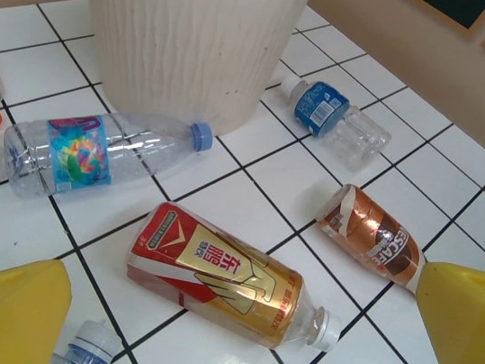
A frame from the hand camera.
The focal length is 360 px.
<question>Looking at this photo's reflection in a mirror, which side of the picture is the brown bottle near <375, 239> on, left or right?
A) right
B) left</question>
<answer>B</answer>
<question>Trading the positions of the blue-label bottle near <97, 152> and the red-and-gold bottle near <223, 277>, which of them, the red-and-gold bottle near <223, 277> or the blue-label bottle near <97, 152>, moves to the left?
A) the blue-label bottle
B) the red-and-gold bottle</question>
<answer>B</answer>
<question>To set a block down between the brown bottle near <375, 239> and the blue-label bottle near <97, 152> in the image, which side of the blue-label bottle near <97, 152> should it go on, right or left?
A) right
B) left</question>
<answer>A</answer>
